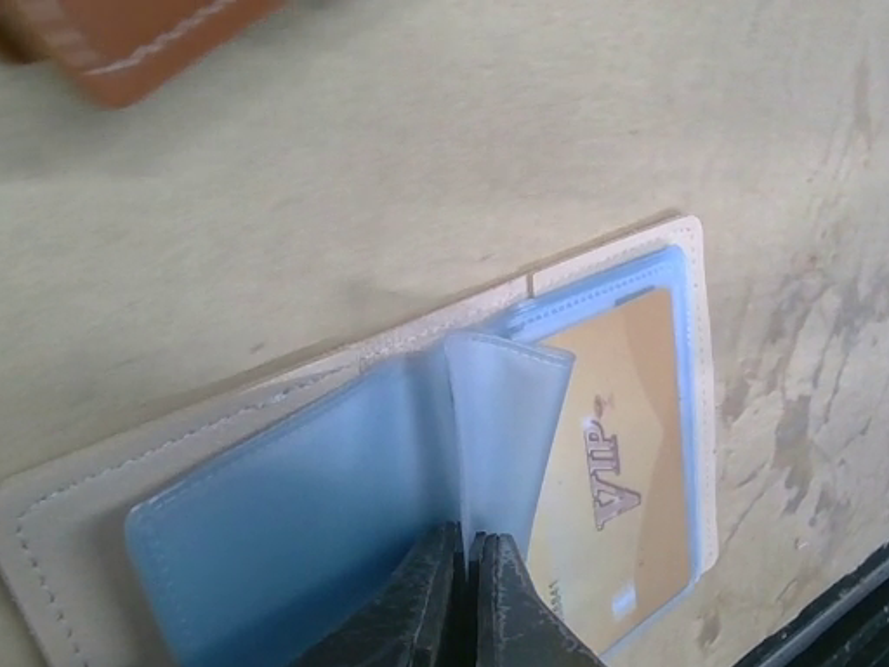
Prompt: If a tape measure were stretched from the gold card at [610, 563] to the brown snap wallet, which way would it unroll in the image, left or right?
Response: left

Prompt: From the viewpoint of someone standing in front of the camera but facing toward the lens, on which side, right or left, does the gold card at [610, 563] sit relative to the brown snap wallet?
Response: left

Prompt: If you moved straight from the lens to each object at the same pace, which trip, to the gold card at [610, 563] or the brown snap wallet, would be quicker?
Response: the brown snap wallet

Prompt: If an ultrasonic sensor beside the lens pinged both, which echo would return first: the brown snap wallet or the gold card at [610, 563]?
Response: the brown snap wallet

